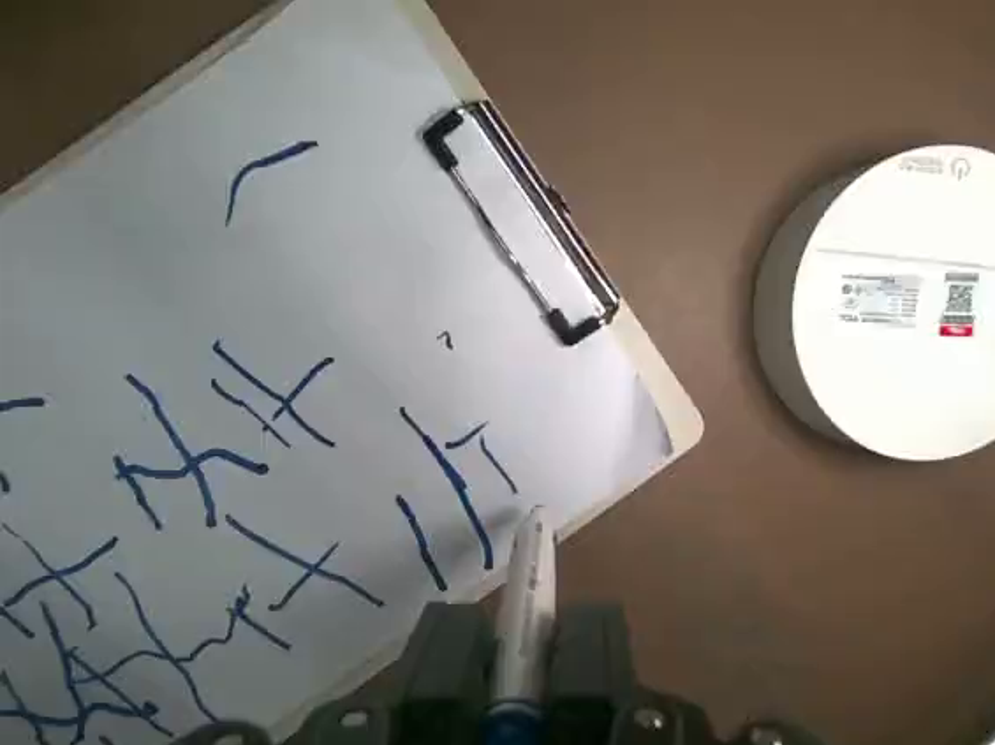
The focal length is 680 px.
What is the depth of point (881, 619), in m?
0.309
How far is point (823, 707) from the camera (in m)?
0.313
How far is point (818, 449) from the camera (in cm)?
29.2
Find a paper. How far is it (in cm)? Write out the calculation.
Pixel: (291, 404)
Opposite edges: (61, 172), (372, 657)
Size in pixels = √((372 - 61)² + (657 - 172)²) = 576 px
True size ≈ 21.3 cm
Distance = focal length × true size / size in pixels = 680 × 21.3 / 576 = 25.1 cm
